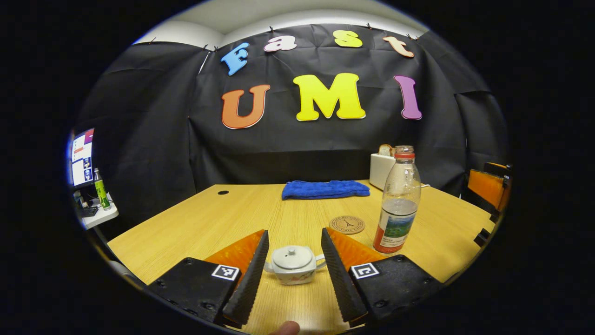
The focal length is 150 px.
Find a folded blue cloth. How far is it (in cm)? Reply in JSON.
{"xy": [325, 189], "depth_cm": 53.4}
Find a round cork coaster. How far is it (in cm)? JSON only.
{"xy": [346, 224], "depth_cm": 31.5}
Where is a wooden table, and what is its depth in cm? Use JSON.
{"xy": [223, 218], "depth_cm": 35.7}
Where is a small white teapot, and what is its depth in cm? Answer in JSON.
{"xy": [294, 264], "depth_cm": 12.5}
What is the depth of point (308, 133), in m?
0.655
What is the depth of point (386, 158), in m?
0.456
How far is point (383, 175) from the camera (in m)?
0.487
